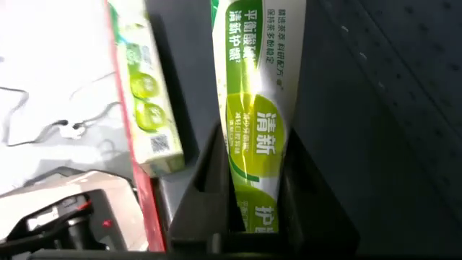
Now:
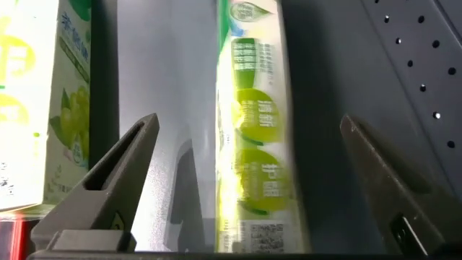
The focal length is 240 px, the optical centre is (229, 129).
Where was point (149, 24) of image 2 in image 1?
[193, 54]
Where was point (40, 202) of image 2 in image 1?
[181, 153]
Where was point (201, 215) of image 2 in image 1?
hidden
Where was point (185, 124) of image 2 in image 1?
hidden
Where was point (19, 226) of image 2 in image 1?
[149, 181]
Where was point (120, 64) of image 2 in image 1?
[182, 82]
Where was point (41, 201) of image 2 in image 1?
[181, 153]
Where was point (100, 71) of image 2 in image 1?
[170, 88]
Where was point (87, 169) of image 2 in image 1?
hidden
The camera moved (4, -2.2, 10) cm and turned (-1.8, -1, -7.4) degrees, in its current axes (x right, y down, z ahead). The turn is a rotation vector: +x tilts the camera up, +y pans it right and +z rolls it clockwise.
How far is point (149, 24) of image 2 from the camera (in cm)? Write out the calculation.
In image 1: (193, 54)
Lens distortion: small
Without the rotation = (193, 54) rotated by (1.8, 1, 7.4) degrees = (207, 42)
Disparity in x = 207 - 149 = 58 px
Pixels from centre = 207 - 229 = -22 px
Depth = (focal length * move right - pixels from centre * move ahead) / disparity = (240 * 4 - (-22) * 10) / 58 = (960 - (-220)) / 58 = 1180 / 58 = 20.3 cm
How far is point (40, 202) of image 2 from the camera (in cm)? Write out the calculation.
In image 1: (181, 153)
Lens distortion: small
Without the rotation = (181, 153) rotated by (1.8, 1, 7.4) degrees = (183, 139)
Disparity in x = 183 - 40 = 143 px
Pixels from centre = 183 - 229 = -46 px
Depth = (focal length * move right - pixels from centre * move ahead) / disparity = (240 * 4 - (-46) * 10) / 143 = (960 - (-460)) / 143 = 1420 / 143 = 9.9 cm
